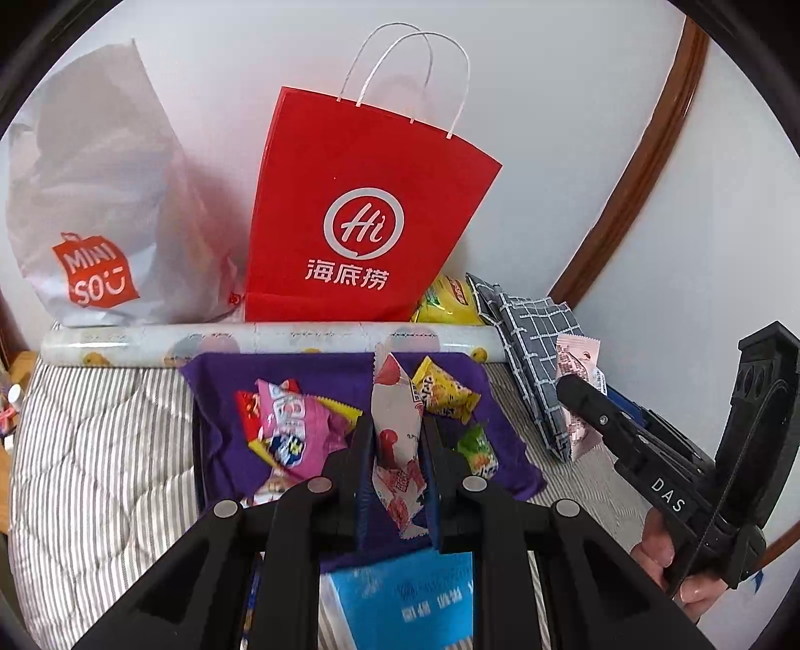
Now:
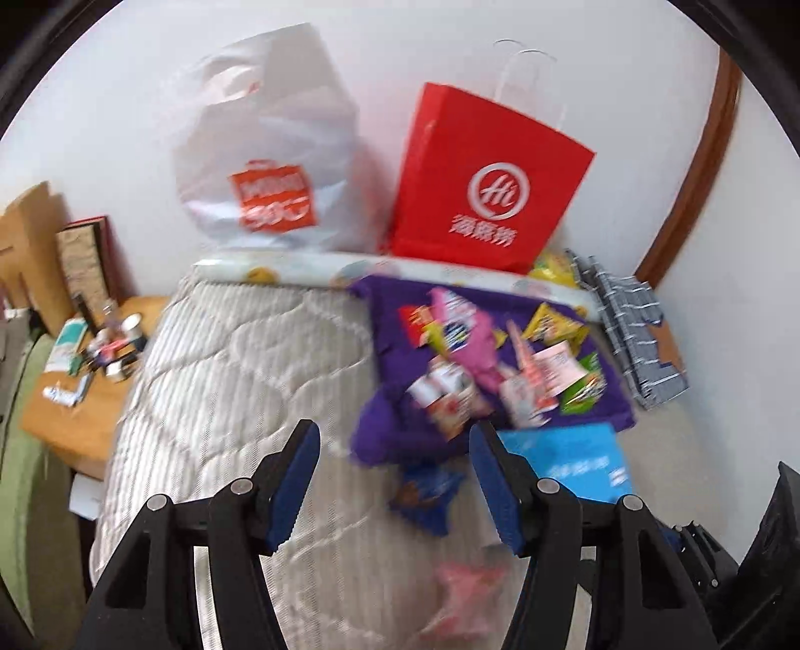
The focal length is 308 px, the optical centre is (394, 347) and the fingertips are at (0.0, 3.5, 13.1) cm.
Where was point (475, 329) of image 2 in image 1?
[310, 437]
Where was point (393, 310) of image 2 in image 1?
[228, 396]
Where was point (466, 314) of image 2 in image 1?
[297, 417]
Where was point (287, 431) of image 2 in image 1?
[131, 553]
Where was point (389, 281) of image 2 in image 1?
[224, 360]
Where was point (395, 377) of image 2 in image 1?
[225, 491]
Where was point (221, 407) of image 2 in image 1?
[75, 521]
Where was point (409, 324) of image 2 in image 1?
[246, 413]
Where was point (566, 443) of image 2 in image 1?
[422, 575]
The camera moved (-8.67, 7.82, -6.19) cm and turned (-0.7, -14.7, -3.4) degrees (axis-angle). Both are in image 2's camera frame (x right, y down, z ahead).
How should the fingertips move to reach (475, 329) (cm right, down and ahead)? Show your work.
Same point in image 1: (310, 437)
Lens distortion: small
Without the rotation = (310, 437) rotated by (0.7, 14.7, 3.4) degrees = (386, 427)
Disparity in y = 427 - 329 = 98 px
Pixels from centre = 427 - 347 = 80 px
Depth = (focal length * move down - pixels from centre * move ahead) / disparity = (308 * 7.82 - 80 * (-6.19)) / 98 = (2408.56 - (-495.2)) / 98 = 2903.76 / 98 = 29.6 cm
Right of the camera ≈ 8.0 cm
Down from the camera ≈ -1.7 cm
Offset = (right, down, depth) - fingertips = (8.0, -1.7, 29.6) - (0.0, 3.5, 13.1) = (8.0, -5.2, 16.5) cm
Would closing now pinch that exact spot? no
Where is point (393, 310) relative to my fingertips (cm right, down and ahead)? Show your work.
Same point in image 1: (228, 396)
Lens distortion: too large to triangulate
Estimated depth ≈ 35.5 cm
Right of the camera = (x - centre x) * depth / focal length = (393 - 394) * 35.5 / 308 = -0.1 cm
Down from the camera = (y - centre y) * depth / focal length = (310 - 347) * 35.5 / 308 = -4.3 cm
Offset = (right, down, depth) - fingertips = (-0.1, -4.3, 35.5) - (0.0, 3.5, 13.1) = (-0.1, -7.8, 22.4) cm
Would closing now pinch that exact spot? no
